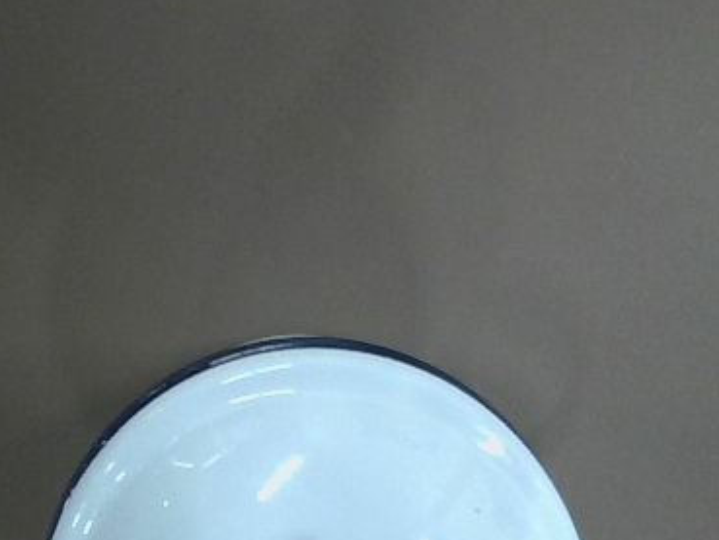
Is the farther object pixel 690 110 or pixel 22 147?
pixel 690 110

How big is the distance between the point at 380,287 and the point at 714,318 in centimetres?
10.6

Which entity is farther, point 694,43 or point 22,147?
point 694,43

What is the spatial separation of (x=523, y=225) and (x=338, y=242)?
0.059 metres

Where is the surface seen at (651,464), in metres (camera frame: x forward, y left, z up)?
(0.297, -0.091, -0.061)

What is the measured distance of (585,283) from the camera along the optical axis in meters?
0.296

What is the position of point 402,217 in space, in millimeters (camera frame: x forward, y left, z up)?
(289, -13, 17)

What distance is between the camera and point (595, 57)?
296 millimetres

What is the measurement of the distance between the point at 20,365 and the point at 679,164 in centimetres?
21.8

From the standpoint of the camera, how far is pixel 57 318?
0.909 ft

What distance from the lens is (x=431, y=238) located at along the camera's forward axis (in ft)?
0.953

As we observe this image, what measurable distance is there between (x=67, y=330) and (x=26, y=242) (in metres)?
0.031

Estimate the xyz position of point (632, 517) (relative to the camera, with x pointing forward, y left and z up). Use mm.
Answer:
(296, -84, -77)

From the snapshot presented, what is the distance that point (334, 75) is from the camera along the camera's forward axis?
287 millimetres

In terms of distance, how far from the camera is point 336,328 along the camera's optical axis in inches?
11.29

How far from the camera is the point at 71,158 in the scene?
278mm

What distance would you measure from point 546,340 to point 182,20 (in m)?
0.154

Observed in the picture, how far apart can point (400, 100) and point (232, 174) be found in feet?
0.191

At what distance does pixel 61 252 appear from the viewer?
0.910 ft

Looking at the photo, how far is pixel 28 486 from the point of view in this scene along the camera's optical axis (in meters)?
0.277
